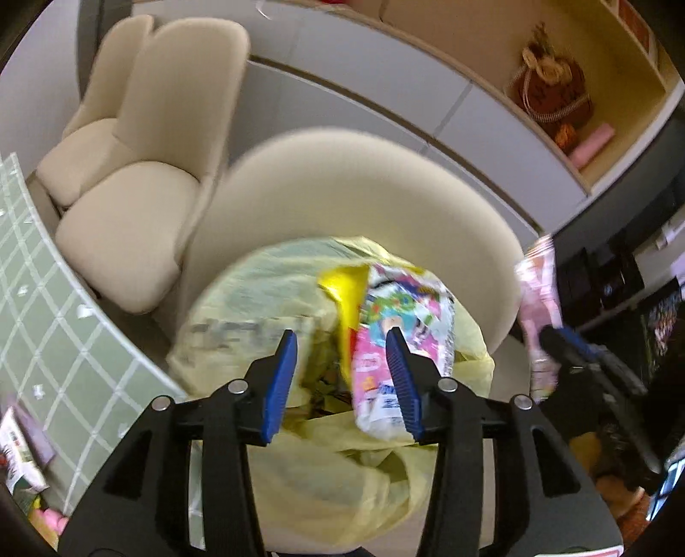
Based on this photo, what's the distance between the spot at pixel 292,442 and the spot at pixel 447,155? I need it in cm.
65.8 cm
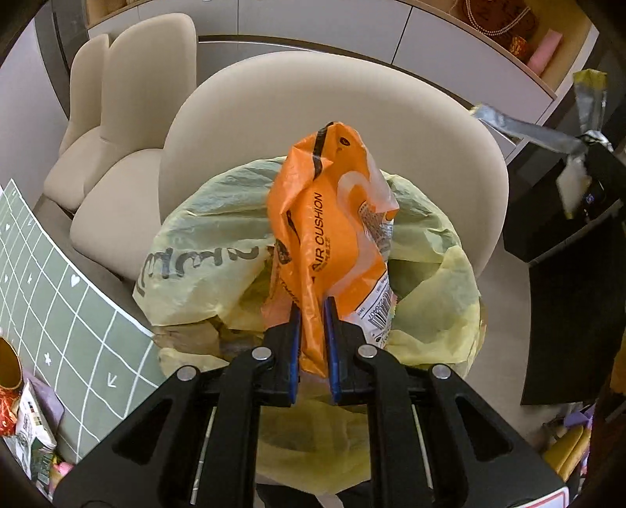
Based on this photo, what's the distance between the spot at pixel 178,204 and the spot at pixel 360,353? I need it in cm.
19.9 cm
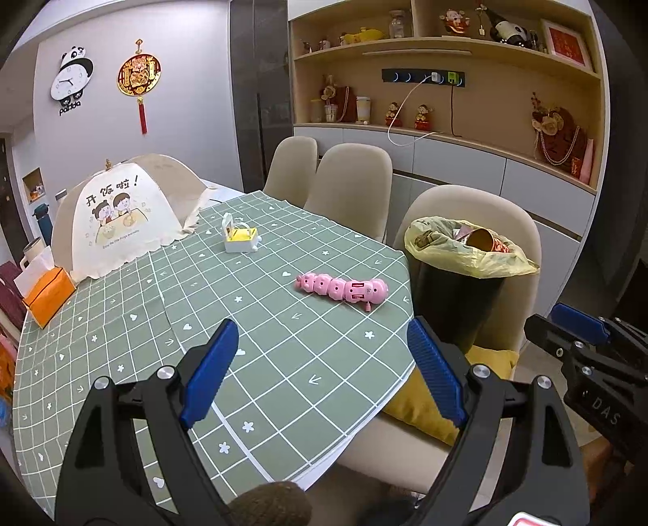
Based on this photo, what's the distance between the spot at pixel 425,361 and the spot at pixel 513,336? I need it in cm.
60.8 cm
